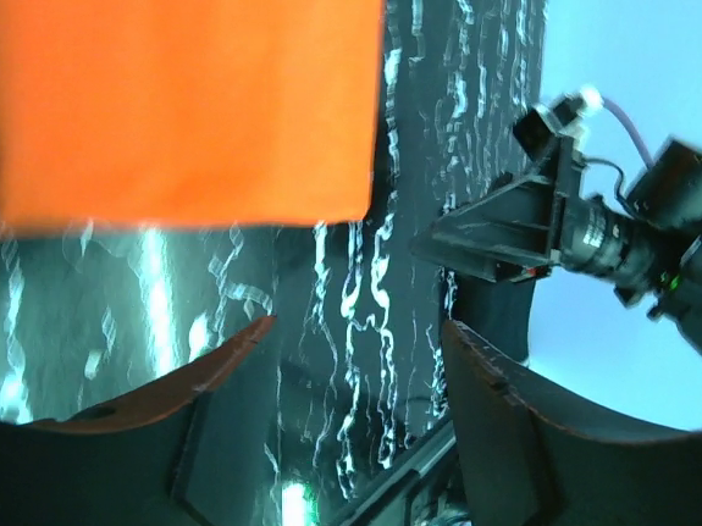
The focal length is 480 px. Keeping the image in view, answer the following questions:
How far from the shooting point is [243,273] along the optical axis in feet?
0.91

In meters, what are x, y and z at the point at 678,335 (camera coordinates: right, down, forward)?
(0.467, 0.103, 0.656)

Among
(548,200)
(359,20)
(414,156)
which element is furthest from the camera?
(414,156)

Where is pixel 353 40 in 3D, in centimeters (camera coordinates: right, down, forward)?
(0.2, -14.0, 30.2)

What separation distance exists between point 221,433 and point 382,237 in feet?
1.01

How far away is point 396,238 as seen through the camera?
40.7cm

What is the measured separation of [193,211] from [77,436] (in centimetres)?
19.2

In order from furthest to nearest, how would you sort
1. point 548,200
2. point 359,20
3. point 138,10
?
point 548,200
point 359,20
point 138,10

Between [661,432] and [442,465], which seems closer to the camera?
[661,432]

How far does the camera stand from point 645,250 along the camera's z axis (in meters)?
0.35

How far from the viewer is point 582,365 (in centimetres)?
74.9

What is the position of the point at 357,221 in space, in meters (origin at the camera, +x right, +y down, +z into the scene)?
(0.005, -0.031, 0.360)

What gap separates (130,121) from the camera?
0.647ft

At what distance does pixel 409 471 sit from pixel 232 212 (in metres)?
0.38

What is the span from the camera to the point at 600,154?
26.73 inches

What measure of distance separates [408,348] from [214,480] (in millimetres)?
374

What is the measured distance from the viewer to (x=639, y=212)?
13.87 inches

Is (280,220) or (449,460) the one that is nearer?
(280,220)

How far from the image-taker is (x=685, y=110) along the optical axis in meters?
0.61

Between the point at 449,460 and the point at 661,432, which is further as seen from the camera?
the point at 449,460

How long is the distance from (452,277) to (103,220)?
379mm

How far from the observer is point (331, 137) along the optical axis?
0.30 m

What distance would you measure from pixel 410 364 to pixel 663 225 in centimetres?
24.4
